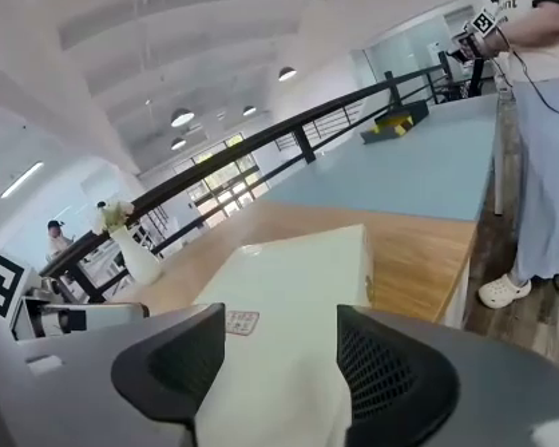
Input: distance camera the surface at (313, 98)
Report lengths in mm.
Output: Around 5858mm
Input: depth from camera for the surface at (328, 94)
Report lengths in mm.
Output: Around 5366mm
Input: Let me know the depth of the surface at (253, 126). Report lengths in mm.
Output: Around 7712mm
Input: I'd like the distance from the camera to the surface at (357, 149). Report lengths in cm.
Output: Around 82.6cm
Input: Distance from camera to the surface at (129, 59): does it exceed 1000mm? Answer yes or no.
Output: Yes
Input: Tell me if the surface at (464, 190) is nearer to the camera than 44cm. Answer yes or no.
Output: Yes
